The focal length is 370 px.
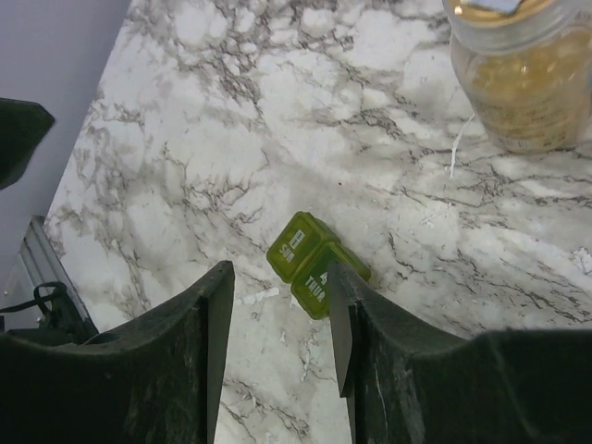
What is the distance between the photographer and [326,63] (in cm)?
26.8

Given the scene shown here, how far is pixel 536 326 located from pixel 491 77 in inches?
4.36

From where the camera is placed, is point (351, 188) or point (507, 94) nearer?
point (507, 94)

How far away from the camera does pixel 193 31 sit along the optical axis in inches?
15.49

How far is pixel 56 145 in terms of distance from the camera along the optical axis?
567 mm

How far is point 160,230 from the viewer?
14.14 inches

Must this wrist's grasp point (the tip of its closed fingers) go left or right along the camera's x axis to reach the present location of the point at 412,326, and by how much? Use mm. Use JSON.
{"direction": "right", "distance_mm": 32}

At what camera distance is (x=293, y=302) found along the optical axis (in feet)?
0.805

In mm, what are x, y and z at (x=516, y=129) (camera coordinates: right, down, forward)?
(93, -40, 153)

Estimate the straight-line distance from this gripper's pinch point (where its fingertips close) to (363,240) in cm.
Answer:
8.8

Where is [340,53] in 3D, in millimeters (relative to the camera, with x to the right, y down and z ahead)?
(31, -123, 261)

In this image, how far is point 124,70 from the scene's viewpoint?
1.591 ft

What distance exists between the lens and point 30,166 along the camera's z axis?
55.8 centimetres

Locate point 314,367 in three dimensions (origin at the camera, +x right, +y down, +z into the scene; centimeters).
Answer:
(1.0, 9.0, 22.7)

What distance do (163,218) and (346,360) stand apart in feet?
0.991

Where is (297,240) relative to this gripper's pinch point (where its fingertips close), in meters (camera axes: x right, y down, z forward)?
(0.007, -0.008, 0.073)

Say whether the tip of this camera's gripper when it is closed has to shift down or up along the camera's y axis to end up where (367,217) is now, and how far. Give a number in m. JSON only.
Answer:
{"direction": "up", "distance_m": 0.022}

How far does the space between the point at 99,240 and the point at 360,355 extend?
436 millimetres

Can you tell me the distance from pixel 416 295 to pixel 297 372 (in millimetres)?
94

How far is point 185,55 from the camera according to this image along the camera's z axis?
1.296 ft

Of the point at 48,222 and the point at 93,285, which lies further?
the point at 48,222

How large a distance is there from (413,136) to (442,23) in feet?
0.235

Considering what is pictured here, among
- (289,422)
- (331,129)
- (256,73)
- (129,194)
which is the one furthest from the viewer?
(129,194)

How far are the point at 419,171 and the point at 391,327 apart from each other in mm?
148

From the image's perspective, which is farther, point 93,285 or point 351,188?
point 93,285

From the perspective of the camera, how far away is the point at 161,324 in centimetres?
8.4

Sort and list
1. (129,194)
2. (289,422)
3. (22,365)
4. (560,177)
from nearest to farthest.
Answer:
(22,365), (560,177), (289,422), (129,194)
